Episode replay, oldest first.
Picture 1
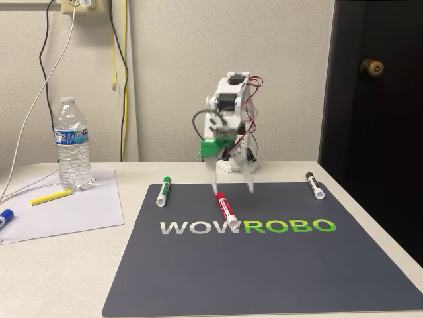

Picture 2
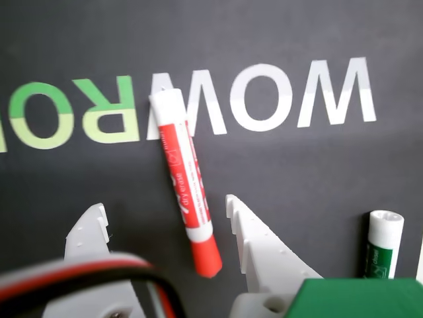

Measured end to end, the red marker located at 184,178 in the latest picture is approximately 126 mm.
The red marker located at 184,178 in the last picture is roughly 18 mm across.
